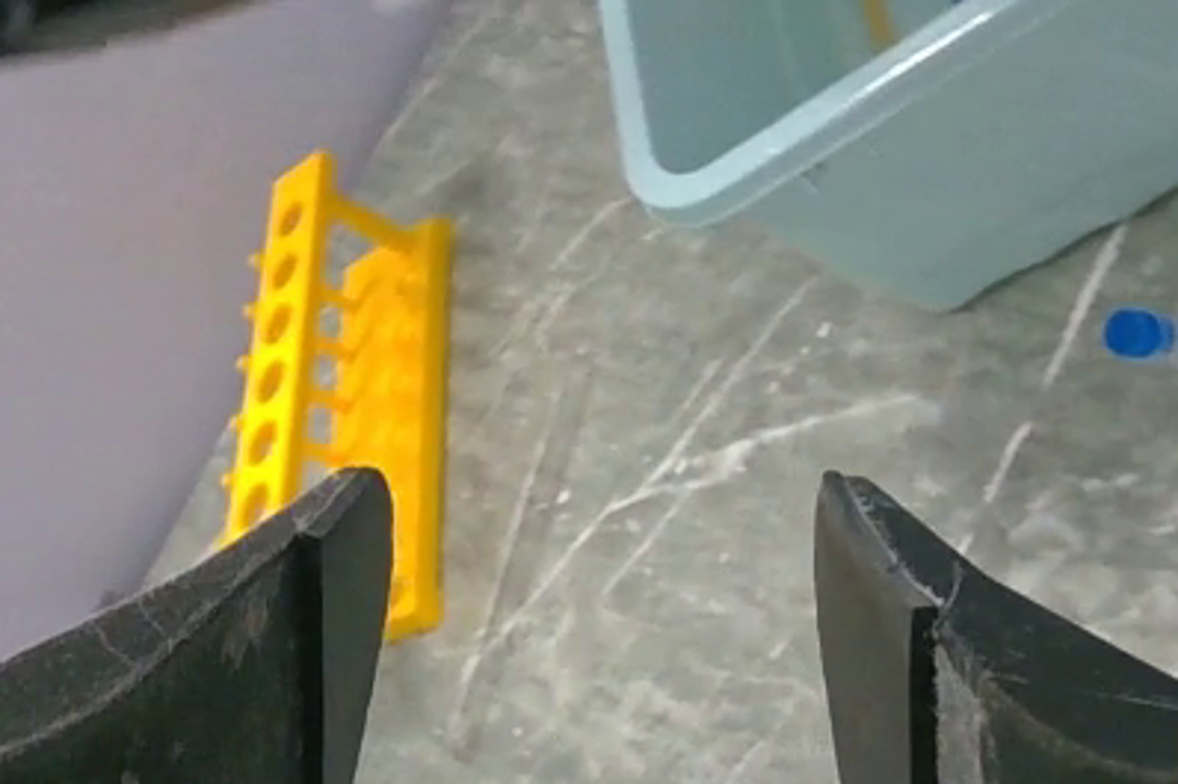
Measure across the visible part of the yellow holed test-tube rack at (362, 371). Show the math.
Real size ≈ 10.1 cm
Edges: (243, 392), (444, 397)
Size in pixels = √((444 − 243)² + (397 − 392)²) = 201 px
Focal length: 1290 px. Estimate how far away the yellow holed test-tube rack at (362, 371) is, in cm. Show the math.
Distance from the camera = focal length × real size ÷ size in pixels = 1290 × 10.1 ÷ 201 = 64.8 cm
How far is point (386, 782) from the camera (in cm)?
57.7
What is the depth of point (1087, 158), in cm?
39.6
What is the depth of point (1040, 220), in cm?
42.5
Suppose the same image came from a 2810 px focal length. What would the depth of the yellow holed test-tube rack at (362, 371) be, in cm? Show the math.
Distance from the camera = focal length × real size ÷ size in pixels = 2810 × 10.1 ÷ 201 = 141.2 cm
